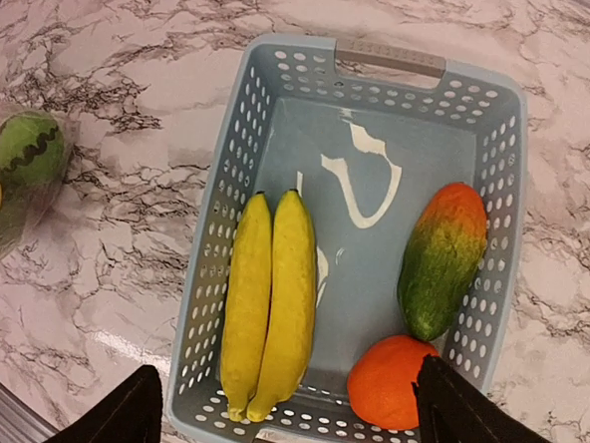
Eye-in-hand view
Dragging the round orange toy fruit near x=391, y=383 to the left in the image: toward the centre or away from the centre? Toward the centre
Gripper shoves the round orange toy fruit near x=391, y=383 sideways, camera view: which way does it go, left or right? Right
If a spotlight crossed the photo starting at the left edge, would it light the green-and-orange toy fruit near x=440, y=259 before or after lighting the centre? After
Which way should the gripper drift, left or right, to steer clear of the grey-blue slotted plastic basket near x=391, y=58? Left
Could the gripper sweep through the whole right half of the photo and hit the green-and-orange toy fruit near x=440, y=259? Yes
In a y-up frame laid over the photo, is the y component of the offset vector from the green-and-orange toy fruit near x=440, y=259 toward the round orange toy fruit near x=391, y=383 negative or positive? Negative
